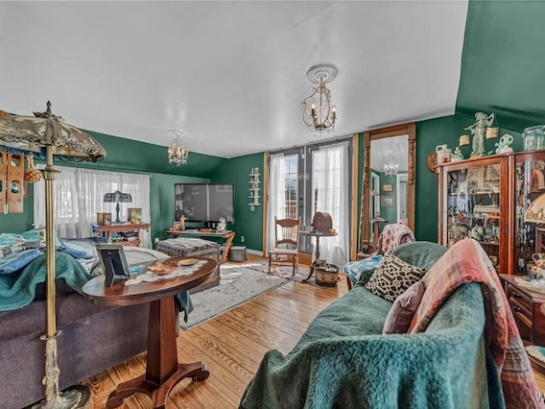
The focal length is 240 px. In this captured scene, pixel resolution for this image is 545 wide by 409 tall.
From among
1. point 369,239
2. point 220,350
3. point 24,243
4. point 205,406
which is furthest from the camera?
point 369,239

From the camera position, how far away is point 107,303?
1263 mm

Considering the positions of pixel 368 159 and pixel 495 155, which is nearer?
pixel 495 155

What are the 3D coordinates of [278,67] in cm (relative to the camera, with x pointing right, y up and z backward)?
(6, 115, -202)

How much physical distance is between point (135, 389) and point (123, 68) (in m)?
2.38

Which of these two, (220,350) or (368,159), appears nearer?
(220,350)

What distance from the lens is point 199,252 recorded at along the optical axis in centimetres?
348

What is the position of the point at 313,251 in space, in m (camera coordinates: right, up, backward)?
(0.81, -0.90, -4.64)

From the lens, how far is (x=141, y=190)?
5.48 metres

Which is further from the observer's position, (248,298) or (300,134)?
(300,134)

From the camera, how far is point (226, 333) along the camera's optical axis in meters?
2.30

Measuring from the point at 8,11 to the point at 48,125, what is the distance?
741 mm

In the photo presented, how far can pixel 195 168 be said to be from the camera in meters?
6.07

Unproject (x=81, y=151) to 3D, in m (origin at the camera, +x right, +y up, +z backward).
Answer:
(-1.24, 0.35, -1.65)

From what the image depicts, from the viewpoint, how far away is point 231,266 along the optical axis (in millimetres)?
4664

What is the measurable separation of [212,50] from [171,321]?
1922 mm

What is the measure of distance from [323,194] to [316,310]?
2.26 metres

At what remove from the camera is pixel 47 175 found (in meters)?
1.48

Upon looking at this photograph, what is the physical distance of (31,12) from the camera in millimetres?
1496

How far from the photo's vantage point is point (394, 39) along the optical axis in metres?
1.60

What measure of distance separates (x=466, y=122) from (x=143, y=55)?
11.7 feet

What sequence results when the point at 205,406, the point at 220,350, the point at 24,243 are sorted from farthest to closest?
the point at 24,243 → the point at 220,350 → the point at 205,406

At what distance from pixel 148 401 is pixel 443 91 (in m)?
3.55
